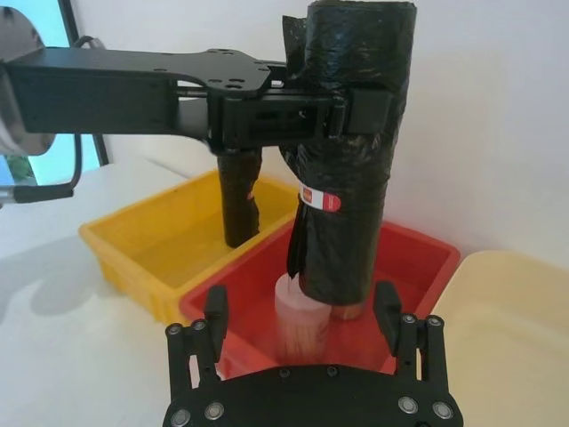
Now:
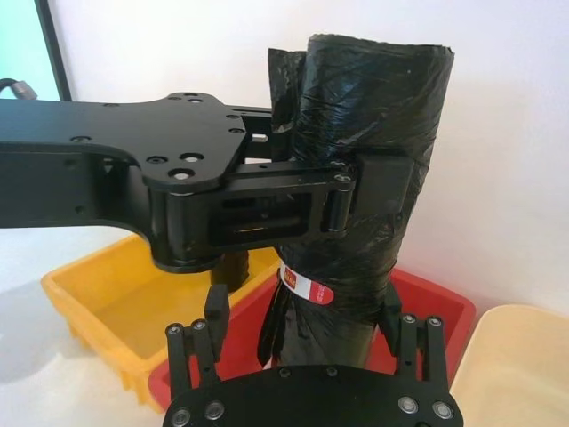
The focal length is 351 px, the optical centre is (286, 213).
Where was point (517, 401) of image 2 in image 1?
[492, 332]
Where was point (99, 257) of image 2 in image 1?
[126, 212]
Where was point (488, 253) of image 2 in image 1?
[472, 205]
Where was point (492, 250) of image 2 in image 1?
[475, 202]
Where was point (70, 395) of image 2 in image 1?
[108, 325]
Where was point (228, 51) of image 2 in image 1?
[239, 24]
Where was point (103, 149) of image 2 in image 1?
[179, 78]
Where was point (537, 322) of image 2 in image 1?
[511, 264]
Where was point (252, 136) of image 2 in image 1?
[272, 84]
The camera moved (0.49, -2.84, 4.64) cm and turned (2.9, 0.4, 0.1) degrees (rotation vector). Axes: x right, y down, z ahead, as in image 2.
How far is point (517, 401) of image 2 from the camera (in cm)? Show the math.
In image 1: (492, 332)
Lens distortion: small
With the camera's turn undone = (492, 332) rotated by (-2.9, -0.4, -0.1) degrees = (493, 351)
Parallax in y = 351 - 401 = -50 px
Pixels from centre = 351 - 213 = 138 px
Depth = (focal length * move down - pixels from centre * move ahead) / parallax = (351 * (-2.84) - 138 * 4.64) / (-50) = (-996.84 - 640.32) / (-50) = -1637.16 / (-50) = 32.7 cm
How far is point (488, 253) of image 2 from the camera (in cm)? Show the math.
In image 1: (472, 205)
Lens distortion: small
With the camera's turn undone = (472, 205) rotated by (-2.9, -0.4, -0.1) degrees = (469, 222)
Parallax in y = 222 - 253 = -31 px
Pixels from centre = 222 - 213 = 9 px
Depth = (focal length * move down - pixels from centre * move ahead) / parallax = (351 * (-2.84) - 9 * 4.64) / (-31) = (-996.84 - 41.76) / (-31) = -1038.6 / (-31) = 33.5 cm
